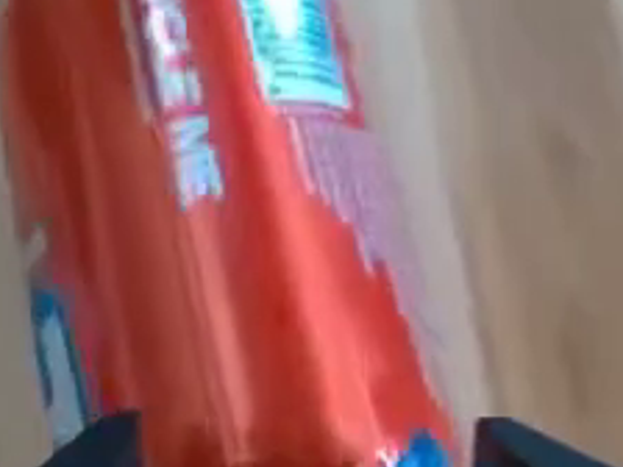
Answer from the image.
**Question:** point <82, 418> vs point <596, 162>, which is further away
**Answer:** point <596, 162>

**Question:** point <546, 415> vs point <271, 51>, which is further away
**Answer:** point <546, 415>

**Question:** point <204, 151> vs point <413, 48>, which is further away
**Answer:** point <413, 48>

